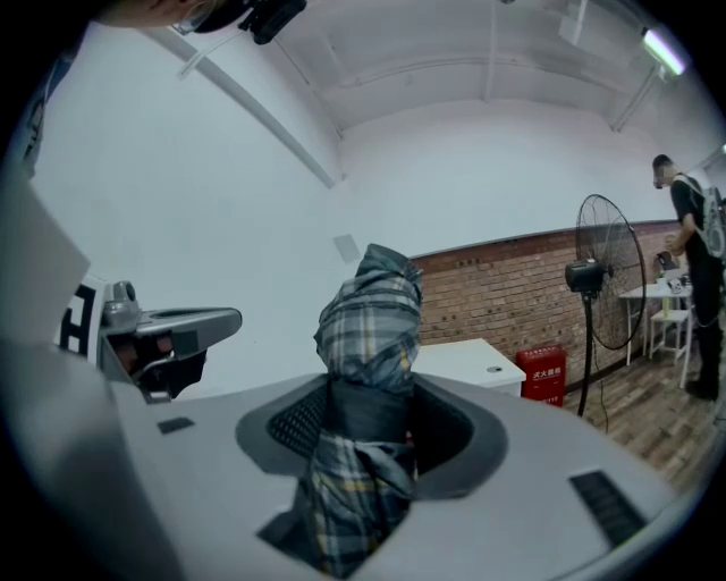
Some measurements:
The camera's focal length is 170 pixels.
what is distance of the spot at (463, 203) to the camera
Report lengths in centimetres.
around 113.8 centimetres
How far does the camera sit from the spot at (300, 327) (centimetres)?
around 78.2 centimetres
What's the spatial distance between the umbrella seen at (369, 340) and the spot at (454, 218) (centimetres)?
around 137.8 centimetres
